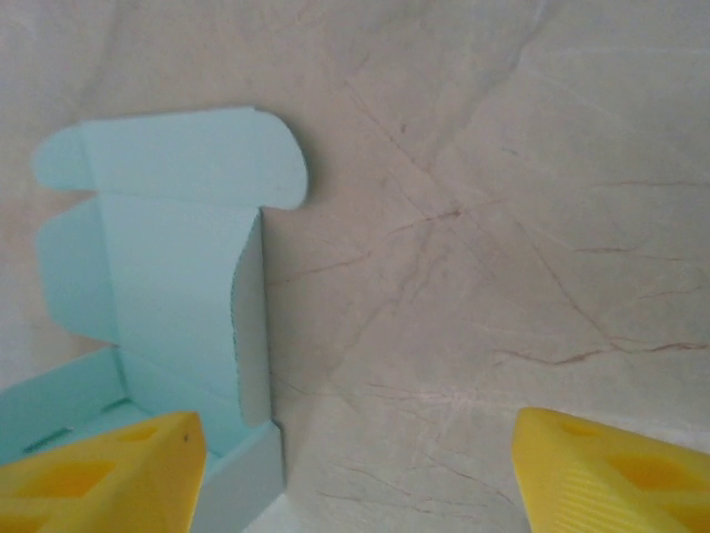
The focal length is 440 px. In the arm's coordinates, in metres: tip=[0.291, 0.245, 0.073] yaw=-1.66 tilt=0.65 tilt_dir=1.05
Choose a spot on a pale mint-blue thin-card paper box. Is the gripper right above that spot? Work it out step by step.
Pale mint-blue thin-card paper box: at (151, 269)
Where the gripper would land: (463, 343)
Error right in the picture ≈ -0.179 m
Error up in the picture ≈ 0.005 m
Picture right, in the arm's axes = (cos(yaw), sin(yaw)) = (cos(-1.66), sin(-1.66)) = (-0.089, -0.996)
Picture up, in the arm's axes = (-sin(yaw), cos(yaw)) = (0.996, -0.089)
Move = error right * picture right + error up * picture up = -0.179 * (-0.089, -0.996) + 0.005 * (0.996, -0.089) = (0.021, 0.178) m
Goal = tip + move = (0.291, 0.245) + (0.021, 0.178) = (0.312, 0.423) m
Length of the move = sqrt(0.021^2 + 0.178^2) = 0.179 m
Lined up (within 0.02 m)? 0.179 >= 0.02, so no
